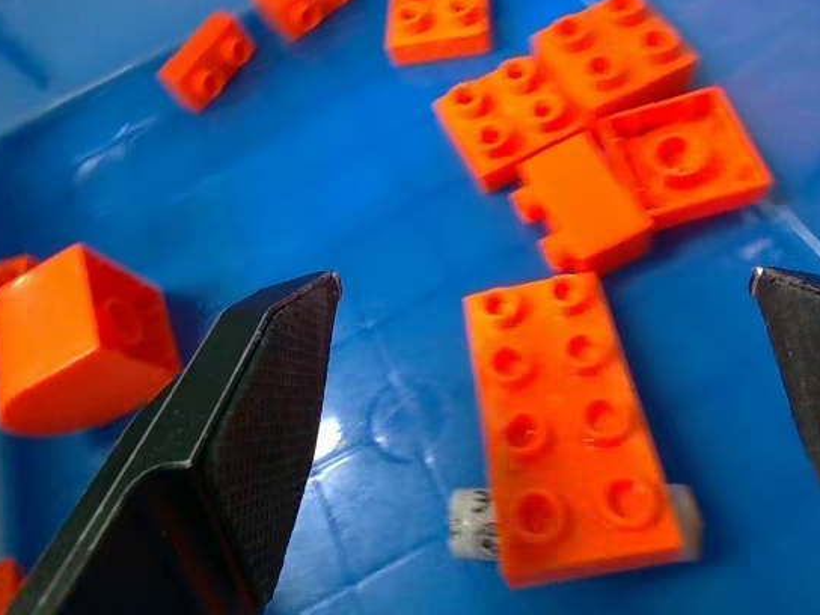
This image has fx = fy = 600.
Prompt: To swap the places of the long orange block at 579,495 and the rounded orange plastic block at 80,336, which way in the image must the long orange block at 579,495 move, right or left? Answer in JSON.
Response: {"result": "left"}

Prompt: Would 'it's to the left of the rounded orange plastic block at 80,336' be a correct hint for locating the long orange block at 579,495 in this photo? Answer in JSON.
Response: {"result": "no"}

